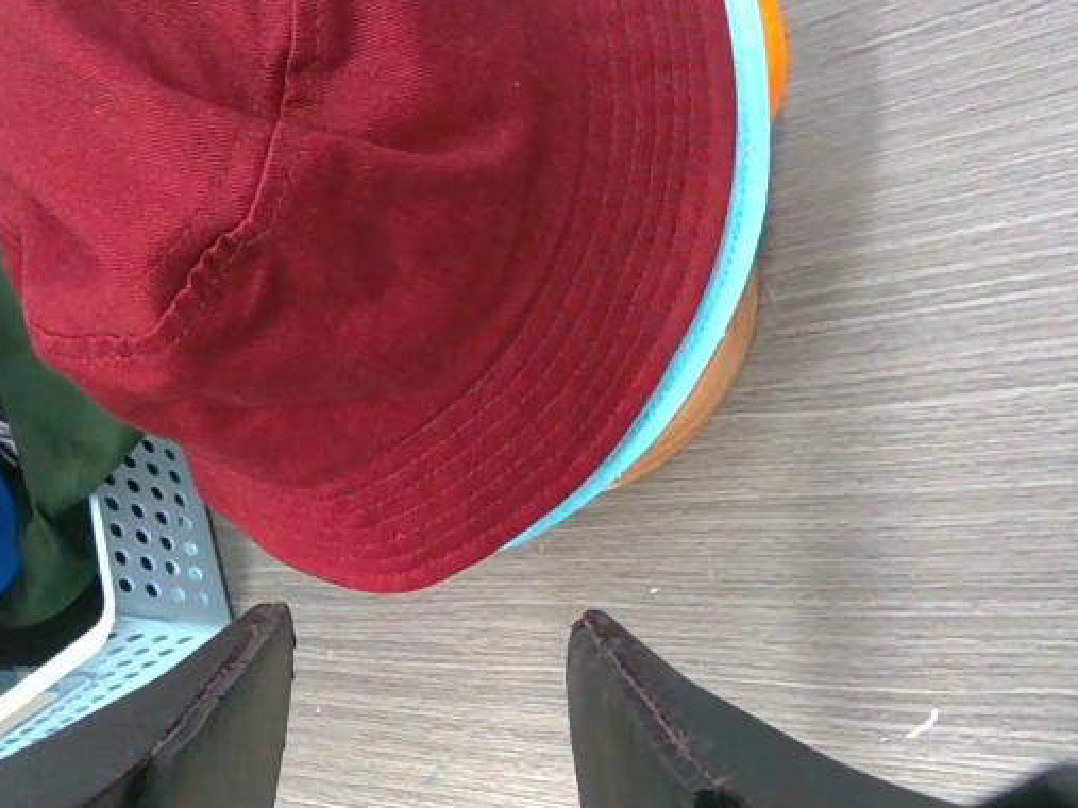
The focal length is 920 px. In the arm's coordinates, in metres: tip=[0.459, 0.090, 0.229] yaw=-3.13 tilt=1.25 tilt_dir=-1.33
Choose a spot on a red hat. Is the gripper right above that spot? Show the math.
Red hat: pixel (362, 203)
Spot straight below the gripper: (781, 723)
Gap right in the image ≈ -0.018 m
Gap up in the image ≈ 0.091 m
Image right, in the arm's axes = (cos(yaw), sin(yaw)) = (cos(-3.13), sin(-3.13)) = (-1.000, -0.012)
Image up, in the arm's axes = (-sin(yaw), cos(yaw)) = (0.012, -1.000)
Move = gap right · image right + gap up · image up = -0.018 · (-1.000, -0.012) + 0.091 · (0.012, -1.000) = (0.019, -0.091) m
Target = tip + move = (0.459, 0.090) + (0.019, -0.091) = (0.478, -0.001) m
Distance to move = √(0.019² + (-0.091)²) = 0.093 m
Lined up (within 0.02 m)? 0.093 ≥ 0.02, so no
